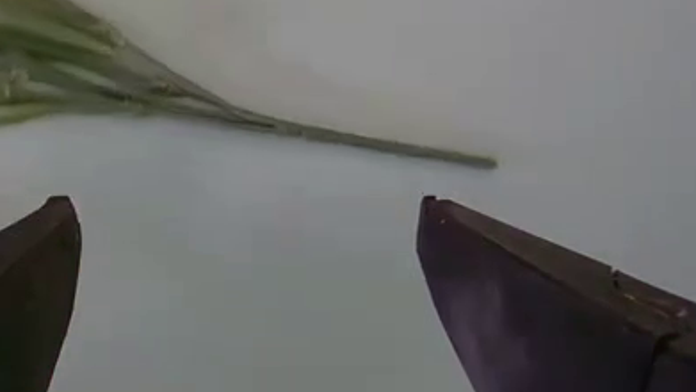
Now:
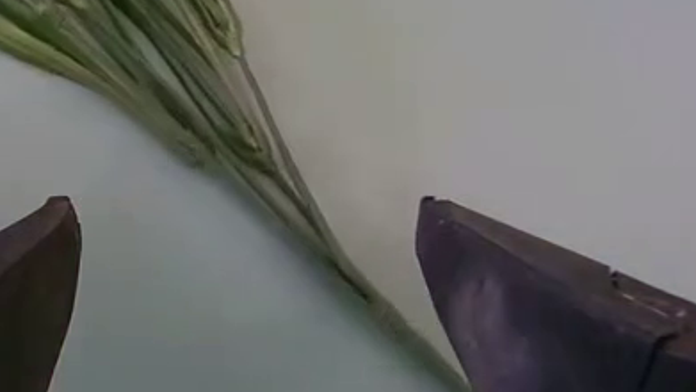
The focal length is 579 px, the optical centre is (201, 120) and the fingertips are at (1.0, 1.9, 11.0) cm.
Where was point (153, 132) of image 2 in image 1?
[109, 113]
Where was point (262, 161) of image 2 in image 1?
[174, 91]
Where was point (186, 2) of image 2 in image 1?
[79, 34]
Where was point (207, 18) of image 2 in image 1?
[95, 35]
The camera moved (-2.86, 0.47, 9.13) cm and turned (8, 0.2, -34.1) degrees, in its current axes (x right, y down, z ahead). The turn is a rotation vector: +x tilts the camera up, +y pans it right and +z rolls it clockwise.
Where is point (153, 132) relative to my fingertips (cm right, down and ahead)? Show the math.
Same point in image 1: (109, 113)
Lens distortion: small
Corrected for the turn = (109, 113) rotated by (-8, -0.2, 34.1) degrees = (103, 138)
Parallax in x = 103 - 153 = -50 px
Pixels from centre = 103 - 201 = -98 px
Depth = (focal length * move right - pixels from centre * move ahead) / parallax = (579 * (-2.86) - (-98) * 9.13) / (-50) = (-1655.94 - (-894.74)) / (-50) = -761.2 / (-50) = 15.2 cm
Right of the camera = (x - centre x) * depth / focal length = (153 - 201) * 15.2 / 579 = -1.3 cm
Down from the camera = (y - centre y) * depth / focal length = (132 - 120) * 15.2 / 579 = 0.3 cm
Offset = (right, down, depth) - fingertips = (-1.3, 0.3, 15.2) - (1.0, 1.9, 11.0) = (-2.3, -1.6, 4.2) cm
Would the fingertips close on that exact spot? no
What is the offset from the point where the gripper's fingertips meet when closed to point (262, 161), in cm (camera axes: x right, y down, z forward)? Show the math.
Same point in image 1: (174, 91)
Lens distortion: small
Corrected for the turn = (174, 91) rotated by (-8, -0.2, 34.1) degrees = (170, 157)
Parallax in x = 170 - 262 = -92 px
Pixels from centre = 170 - 201 = -31 px
Depth = (focal length * move right - pixels from centre * move ahead) / parallax = (579 * (-2.86) - (-31) * 9.13) / (-92) = (-1655.94 - (-283.03)) / (-92) = -1372.91 / (-92) = 14.9 cm
Right of the camera = (x - centre x) * depth / focal length = (262 - 201) * 14.9 / 579 = 1.6 cm
Down from the camera = (y - centre y) * depth / focal length = (161 - 120) * 14.9 / 579 = 1.1 cm
Offset = (right, down, depth) - fingertips = (1.6, 1.1, 14.9) - (1.0, 1.9, 11.0) = (0.6, -0.8, 3.9) cm
Would the fingertips close on that exact spot? no
